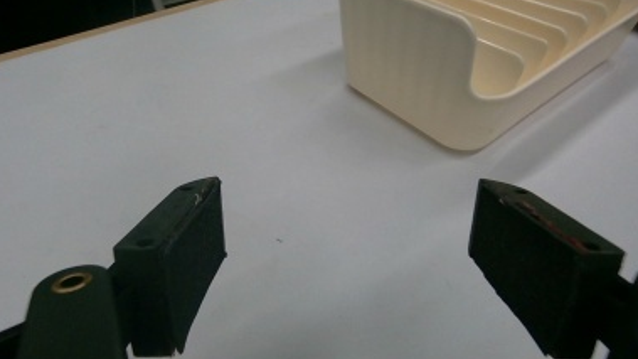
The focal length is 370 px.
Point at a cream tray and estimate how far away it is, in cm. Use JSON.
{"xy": [468, 48], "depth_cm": 18.9}
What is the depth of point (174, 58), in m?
0.36
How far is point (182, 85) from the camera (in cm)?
32.3
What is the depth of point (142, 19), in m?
0.43
